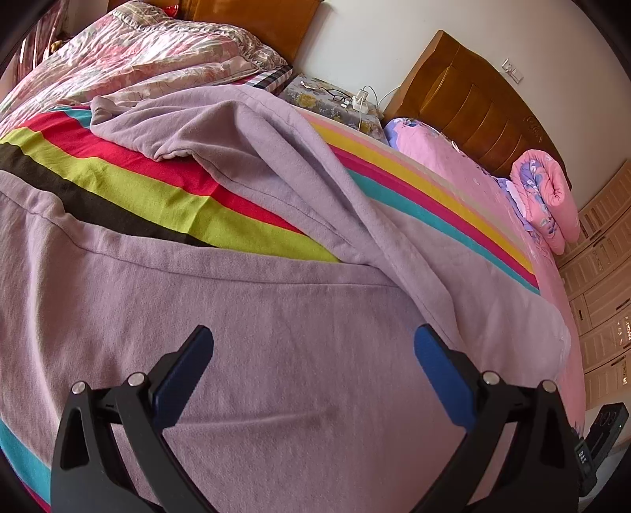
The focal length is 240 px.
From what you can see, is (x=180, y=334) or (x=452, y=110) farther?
(x=452, y=110)

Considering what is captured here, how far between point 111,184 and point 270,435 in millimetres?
232

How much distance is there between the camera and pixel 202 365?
91 millimetres

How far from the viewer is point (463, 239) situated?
322 millimetres

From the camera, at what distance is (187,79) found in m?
0.54

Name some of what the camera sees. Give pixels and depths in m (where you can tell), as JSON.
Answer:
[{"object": "rolled blanket", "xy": [548, 197]}, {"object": "quilt", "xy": [157, 51]}, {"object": "pants", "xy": [275, 315], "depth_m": 0.158}, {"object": "bedsheet", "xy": [157, 197], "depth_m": 0.166}]

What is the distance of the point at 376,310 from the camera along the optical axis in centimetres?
18.9

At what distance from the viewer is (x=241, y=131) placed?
0.20 metres

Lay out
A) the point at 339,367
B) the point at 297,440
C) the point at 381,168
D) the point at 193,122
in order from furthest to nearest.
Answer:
the point at 381,168
the point at 193,122
the point at 339,367
the point at 297,440

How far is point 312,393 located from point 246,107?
24.9cm

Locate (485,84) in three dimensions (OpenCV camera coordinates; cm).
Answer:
(94.8, -96.6, 82.5)

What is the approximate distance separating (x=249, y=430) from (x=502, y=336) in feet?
1.00

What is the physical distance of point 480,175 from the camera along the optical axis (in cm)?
101.5

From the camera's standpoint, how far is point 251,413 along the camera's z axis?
120 millimetres

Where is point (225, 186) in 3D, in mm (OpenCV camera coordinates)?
(-78, -64, 198)

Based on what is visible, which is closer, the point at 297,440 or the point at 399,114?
the point at 297,440

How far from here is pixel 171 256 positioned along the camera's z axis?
0.480ft

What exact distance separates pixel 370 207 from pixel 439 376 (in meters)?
0.13
